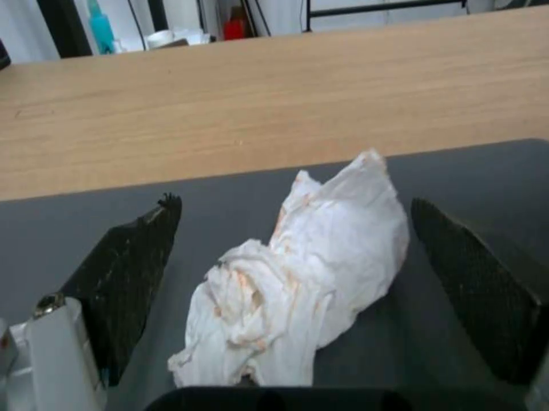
Do you think the spot at x=525, y=276 or the spot at x=418, y=115 is closer to the camera? Tell me briefly.
The closer one is the spot at x=525, y=276.
Need the closer of the spot at x=384, y=216 and the spot at x=124, y=262 to the camera. Tell me briefly.
That would be the spot at x=124, y=262.
How far away from the viewer does the spot at x=329, y=353 sit? Tell me briefly.
Around 0.124 m.
What is the distance between the camera and the spot at x=347, y=234? Tell me briefly.
The depth is 0.127 m.
Estimate the camera's range to the spot at x=369, y=272. Tell me briefly.
About 0.127 m from the camera.
Say how far the spot at x=369, y=272 is from the spot at x=418, y=115. Tell me briefly.
About 0.174 m.
